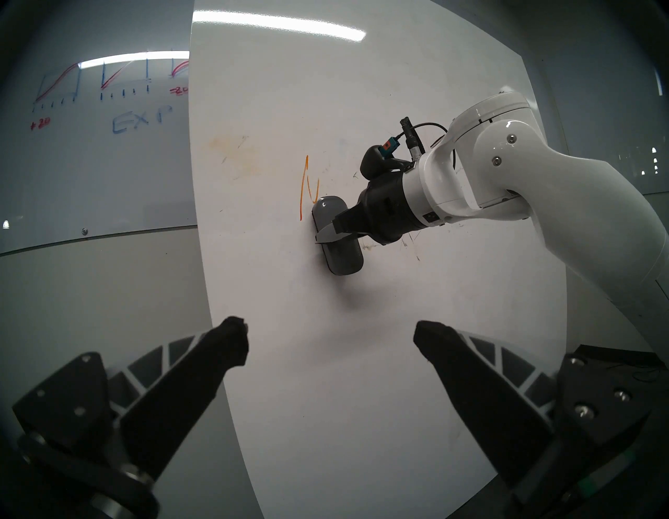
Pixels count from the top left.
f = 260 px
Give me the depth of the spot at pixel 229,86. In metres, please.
0.353m
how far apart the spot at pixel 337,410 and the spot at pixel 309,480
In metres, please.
0.135m
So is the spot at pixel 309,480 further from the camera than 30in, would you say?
No
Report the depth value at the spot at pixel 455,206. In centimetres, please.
24.6cm
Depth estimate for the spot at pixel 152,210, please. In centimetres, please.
83.6cm
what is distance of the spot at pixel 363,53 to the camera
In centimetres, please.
46.4cm
